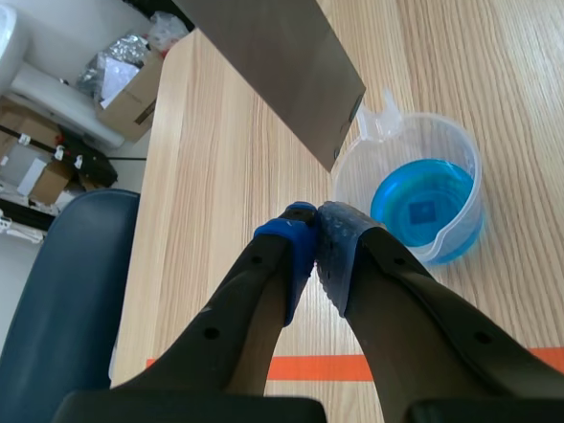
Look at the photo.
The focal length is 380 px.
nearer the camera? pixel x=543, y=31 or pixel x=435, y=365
Pixel x=435, y=365.
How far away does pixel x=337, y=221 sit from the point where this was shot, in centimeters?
Approx. 11.5 centimeters.
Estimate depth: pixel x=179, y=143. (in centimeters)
Approx. 55.0 centimeters.
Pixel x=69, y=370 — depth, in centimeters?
Approx. 49.4 centimeters.
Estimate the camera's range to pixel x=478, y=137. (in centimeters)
Approx. 30.6 centimeters.
